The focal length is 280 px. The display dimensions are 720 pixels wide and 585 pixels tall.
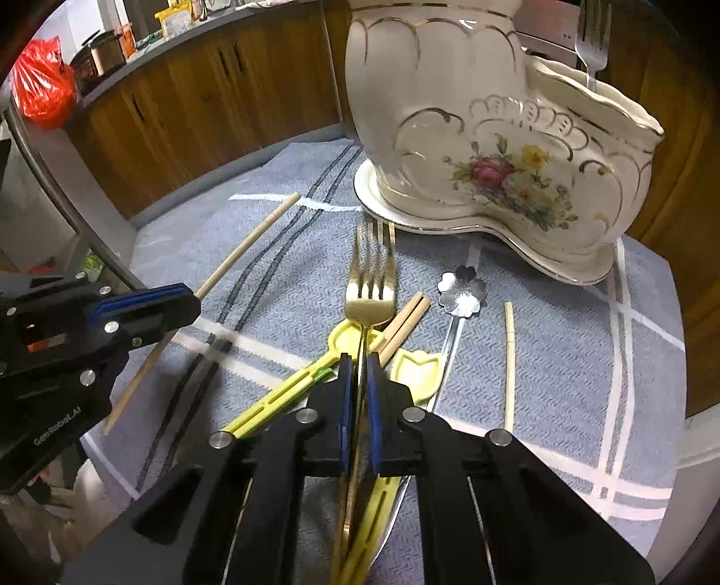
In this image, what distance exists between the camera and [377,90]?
94 mm

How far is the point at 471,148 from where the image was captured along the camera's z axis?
101mm

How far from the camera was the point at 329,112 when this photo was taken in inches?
42.97

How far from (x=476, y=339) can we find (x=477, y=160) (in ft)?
0.294

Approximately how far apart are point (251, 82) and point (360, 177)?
1.117 m

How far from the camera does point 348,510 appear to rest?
9.4 cm

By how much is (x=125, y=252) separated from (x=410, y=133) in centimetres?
143.6

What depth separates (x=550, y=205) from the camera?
0.100 metres

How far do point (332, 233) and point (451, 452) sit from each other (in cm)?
15.3

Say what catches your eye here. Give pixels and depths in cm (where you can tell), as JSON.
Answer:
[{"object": "flower-shaped silver spoon", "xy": [463, 288], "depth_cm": 14.7}, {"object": "silver fork", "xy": [591, 41]}, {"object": "single chopstick", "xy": [510, 355], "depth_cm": 12.5}, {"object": "gold fork", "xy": [371, 284], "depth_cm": 15.0}, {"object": "red bag", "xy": [42, 85]}, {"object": "holder", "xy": [495, 149], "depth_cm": 9.8}]

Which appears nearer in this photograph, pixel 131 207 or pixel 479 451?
pixel 479 451

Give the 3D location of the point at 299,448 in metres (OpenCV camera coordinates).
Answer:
(-0.016, 0.043, 0.068)

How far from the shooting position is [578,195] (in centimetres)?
8.5

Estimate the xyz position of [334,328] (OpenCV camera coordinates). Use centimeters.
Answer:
(-1.2, 1.8, 14.7)

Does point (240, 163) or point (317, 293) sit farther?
point (240, 163)

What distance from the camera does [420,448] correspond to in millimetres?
68

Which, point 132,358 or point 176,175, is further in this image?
point 176,175

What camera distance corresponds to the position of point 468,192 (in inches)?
5.06
